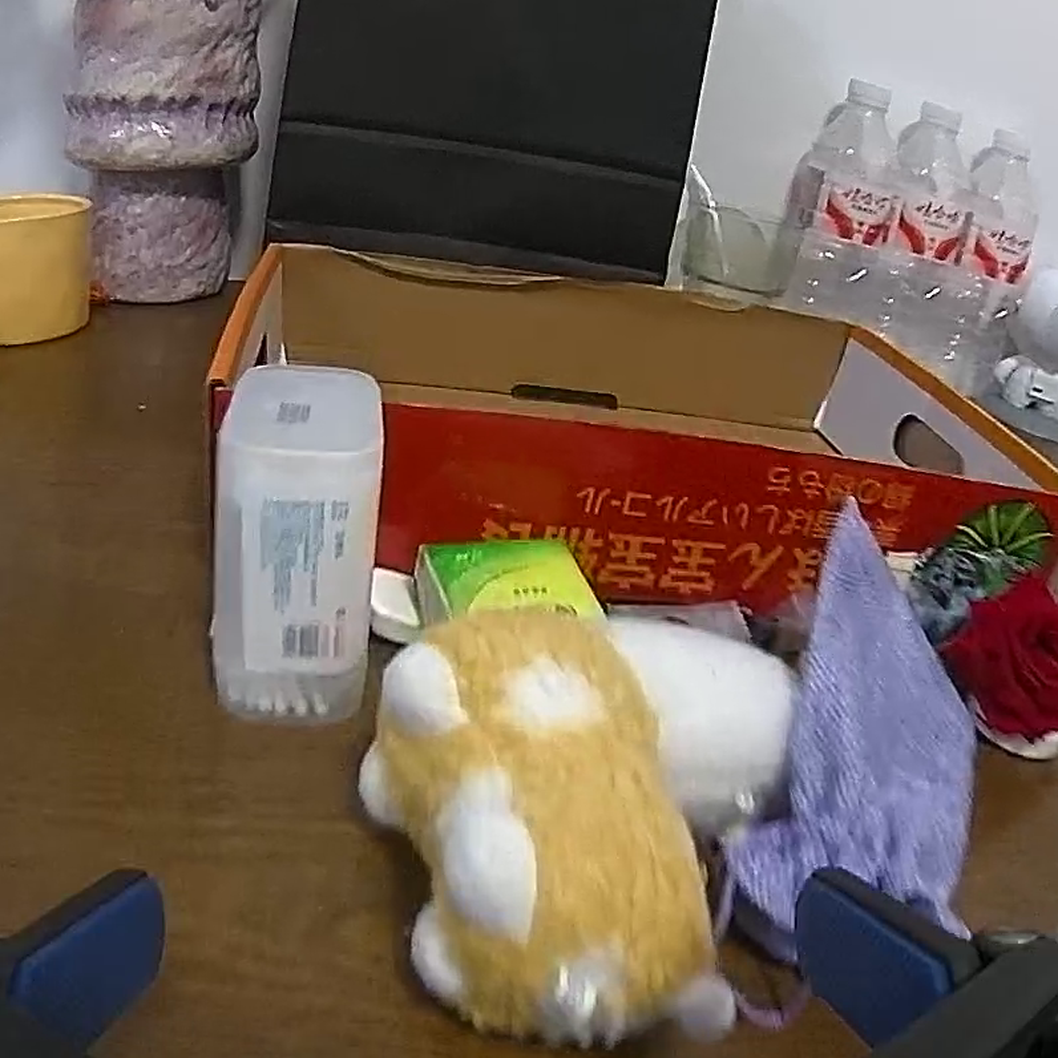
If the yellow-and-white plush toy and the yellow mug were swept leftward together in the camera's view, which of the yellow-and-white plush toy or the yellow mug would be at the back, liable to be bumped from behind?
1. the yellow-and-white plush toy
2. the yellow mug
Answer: 1.
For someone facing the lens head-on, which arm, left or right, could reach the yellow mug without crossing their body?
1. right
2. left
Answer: 1.
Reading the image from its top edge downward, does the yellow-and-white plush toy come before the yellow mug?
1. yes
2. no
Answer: 2.
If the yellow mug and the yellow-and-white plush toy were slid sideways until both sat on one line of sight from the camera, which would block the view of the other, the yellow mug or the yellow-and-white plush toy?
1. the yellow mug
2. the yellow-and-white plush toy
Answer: 2.
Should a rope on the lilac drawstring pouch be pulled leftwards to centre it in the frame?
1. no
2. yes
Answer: 2.
